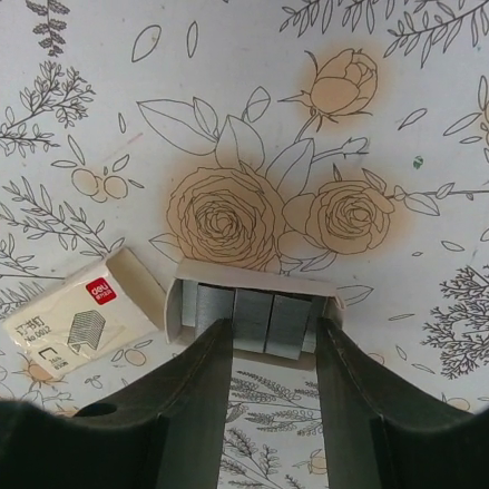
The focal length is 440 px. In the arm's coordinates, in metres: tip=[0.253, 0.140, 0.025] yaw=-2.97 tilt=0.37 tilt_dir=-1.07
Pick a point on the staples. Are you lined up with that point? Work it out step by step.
Staples: pixel (253, 311)
Spot straight below the gripper: (275, 322)
Error right in the picture ≈ -0.007 m
Error up in the picture ≈ 0.004 m
Picture right, in the arm's axes = (cos(yaw), sin(yaw)) = (cos(-2.97), sin(-2.97)) = (-0.985, -0.171)
Picture up, in the arm's axes = (-sin(yaw), cos(yaw)) = (0.171, -0.985)
Move = error right × picture right + error up × picture up = -0.007 × (-0.985, -0.171) + 0.004 × (0.171, -0.985) = (0.008, -0.003) m
Target = tip + move = (0.253, 0.140) + (0.008, -0.003) = (0.261, 0.137) m
Distance to move = √(0.008² + (-0.003)²) = 0.009 m
Lined up (within 0.02 m)? 0.009 < 0.02, so yes
